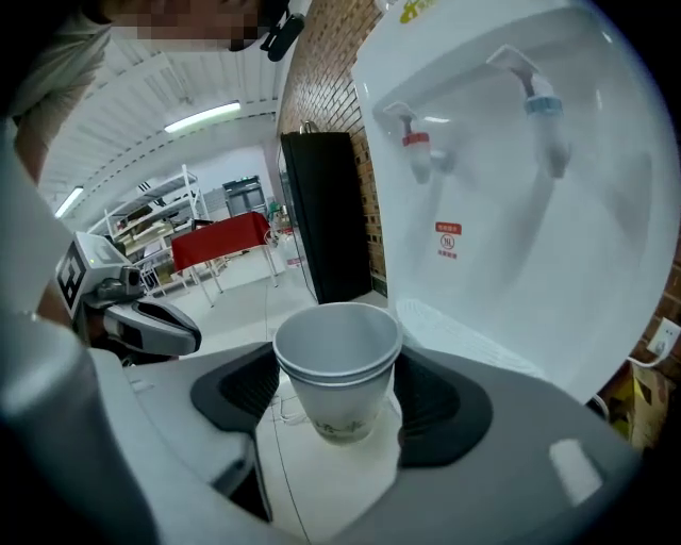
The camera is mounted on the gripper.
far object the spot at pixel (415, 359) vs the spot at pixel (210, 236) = the spot at pixel (210, 236)
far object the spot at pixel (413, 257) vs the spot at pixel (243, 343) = the spot at pixel (243, 343)
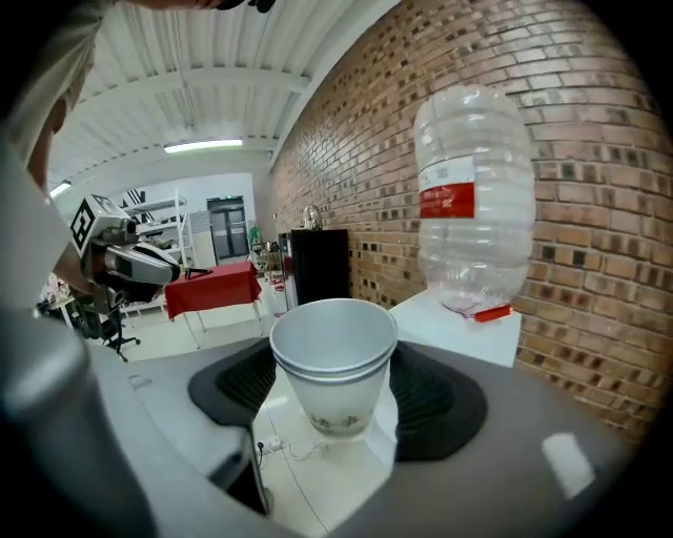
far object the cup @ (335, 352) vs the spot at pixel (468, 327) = the spot at pixel (468, 327)
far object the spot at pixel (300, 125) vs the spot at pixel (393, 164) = the spot at pixel (300, 125)
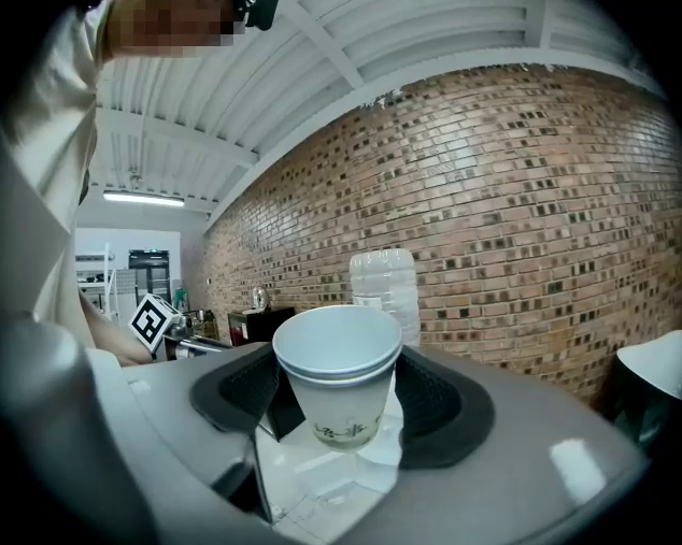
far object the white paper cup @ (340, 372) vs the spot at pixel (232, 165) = the spot at pixel (232, 165)
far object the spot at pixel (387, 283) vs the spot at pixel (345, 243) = the spot at pixel (345, 243)
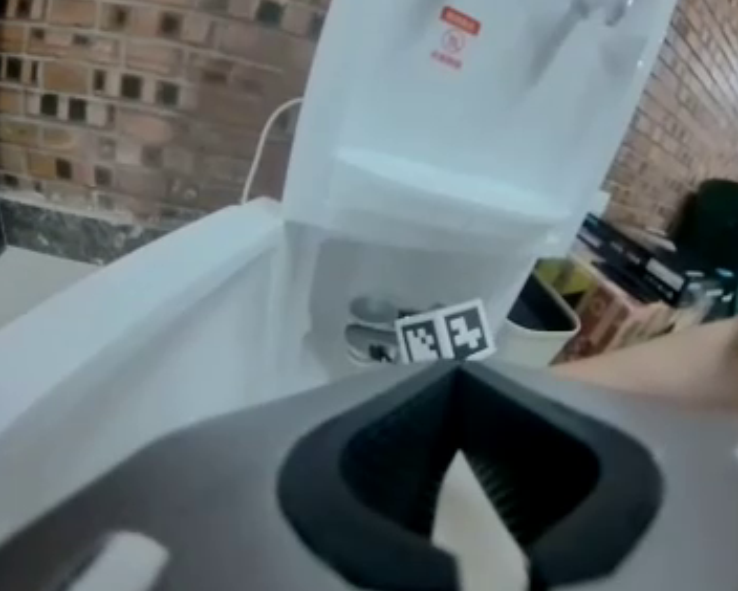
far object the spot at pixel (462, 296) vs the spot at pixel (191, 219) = the spot at pixel (191, 219)
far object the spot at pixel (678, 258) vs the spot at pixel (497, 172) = the spot at pixel (678, 258)
